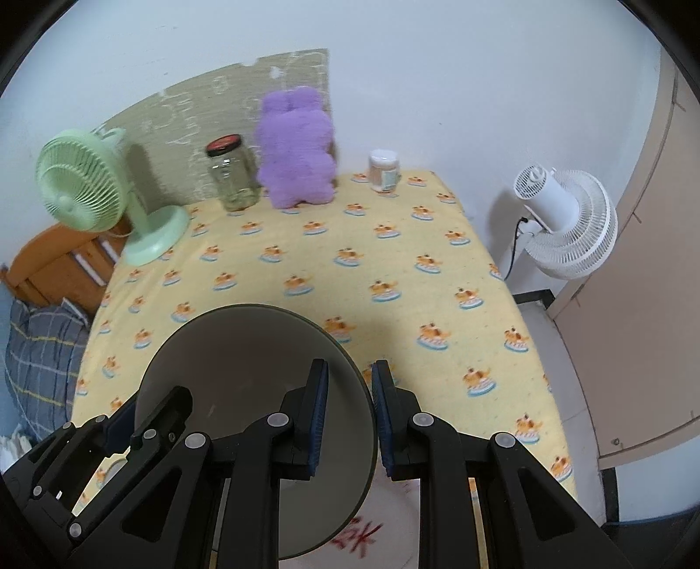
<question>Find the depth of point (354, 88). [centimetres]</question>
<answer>38.6 cm</answer>
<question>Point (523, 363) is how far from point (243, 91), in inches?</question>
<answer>24.4 in</answer>
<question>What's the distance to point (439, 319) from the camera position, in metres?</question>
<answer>0.321 m</answer>
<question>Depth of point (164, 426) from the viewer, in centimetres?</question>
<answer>9.7 cm</answer>
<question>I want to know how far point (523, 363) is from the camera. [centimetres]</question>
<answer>27.7 cm</answer>
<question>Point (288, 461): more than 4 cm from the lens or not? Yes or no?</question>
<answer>yes</answer>
